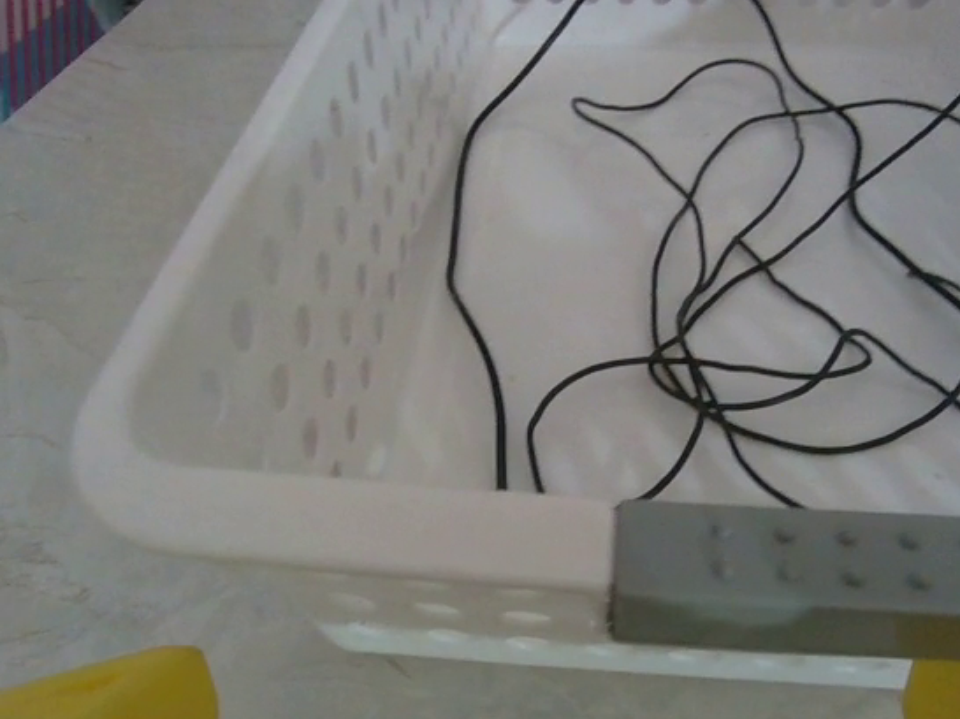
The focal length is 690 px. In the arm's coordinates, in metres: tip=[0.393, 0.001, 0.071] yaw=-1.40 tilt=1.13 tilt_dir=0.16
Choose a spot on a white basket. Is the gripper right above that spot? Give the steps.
White basket: pixel (354, 508)
Spot straight below the gripper: (558, 683)
Error right in the picture ≈ -0.022 m
Error up in the picture ≈ 0.009 m
Picture right, in the arm's axes = (cos(yaw), sin(yaw)) = (cos(-1.40), sin(-1.40)) = (0.170, -0.985)
Picture up, in the arm's axes = (-sin(yaw), cos(yaw)) = (0.985, 0.170)
Move = error right · picture right + error up · picture up = -0.022 · (0.170, -0.985) + 0.009 · (0.985, 0.170) = (0.005, 0.023) m
Goal = tip + move = (0.393, 0.001) + (0.005, 0.023) = (0.398, 0.024) m
Distance to move = √(0.005² + 0.023²) = 0.024 m
Lined up (within 0.02 m)? 0.024 ≥ 0.02, so no
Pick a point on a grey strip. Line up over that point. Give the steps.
Grey strip: pixel (880, 581)
Spot straight below the gripper: (558, 683)
Error right in the picture ≈ 0.031 m
Error up in the picture ≈ 0.000 m
Picture right, in the arm's axes = (cos(yaw), sin(yaw)) = (cos(-1.40), sin(-1.40)) = (0.170, -0.985)
Picture up, in the arm's axes = (-sin(yaw), cos(yaw)) = (0.985, 0.170)
Move = error right · picture right + error up · picture up = 0.031 · (0.170, -0.985) + 0.000 · (0.985, 0.170) = (0.005, -0.031) m
Goal = tip + move = (0.393, 0.001) + (0.005, -0.031) = (0.398, -0.030) m
Distance to move = √(0.005² + (-0.031)²) = 0.031 m
Lined up to begin with (within 0.02 m)? 0.031 ≥ 0.02, so no
